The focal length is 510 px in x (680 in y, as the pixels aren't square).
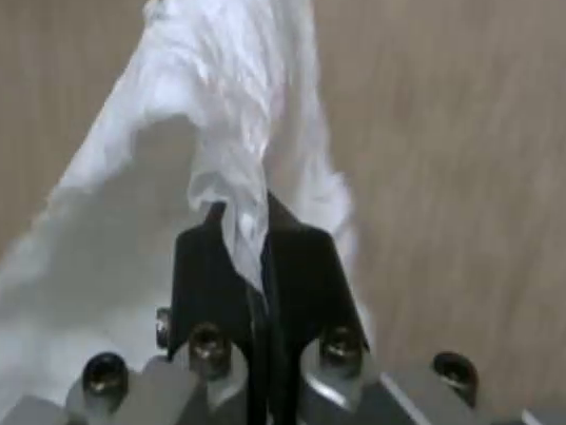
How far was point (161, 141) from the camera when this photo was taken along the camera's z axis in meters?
0.135

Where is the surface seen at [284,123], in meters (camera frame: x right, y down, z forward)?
(0.000, -0.019, 0.149)

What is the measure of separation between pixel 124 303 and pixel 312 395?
0.226ft

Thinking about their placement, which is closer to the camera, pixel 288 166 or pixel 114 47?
pixel 288 166

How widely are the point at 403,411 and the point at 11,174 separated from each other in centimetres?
16.8

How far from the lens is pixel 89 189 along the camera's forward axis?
13.4cm

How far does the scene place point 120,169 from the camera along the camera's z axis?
13.5 cm

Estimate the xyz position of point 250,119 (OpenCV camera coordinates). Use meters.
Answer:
(-0.009, -0.019, 0.139)

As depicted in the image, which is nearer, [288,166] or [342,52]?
[288,166]

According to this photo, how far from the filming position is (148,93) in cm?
13.6

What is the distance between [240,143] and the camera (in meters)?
0.136

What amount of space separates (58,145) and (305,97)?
0.104 metres

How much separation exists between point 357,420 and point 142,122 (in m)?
0.081

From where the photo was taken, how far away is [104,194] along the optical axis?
135 mm

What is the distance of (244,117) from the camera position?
139 mm

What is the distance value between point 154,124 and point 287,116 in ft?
0.128

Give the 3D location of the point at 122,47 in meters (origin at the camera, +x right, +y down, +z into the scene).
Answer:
(-0.072, -0.055, 0.221)

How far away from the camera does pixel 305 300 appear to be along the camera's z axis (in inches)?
4.19

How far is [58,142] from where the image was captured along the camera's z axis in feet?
0.642

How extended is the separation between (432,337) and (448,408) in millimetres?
120
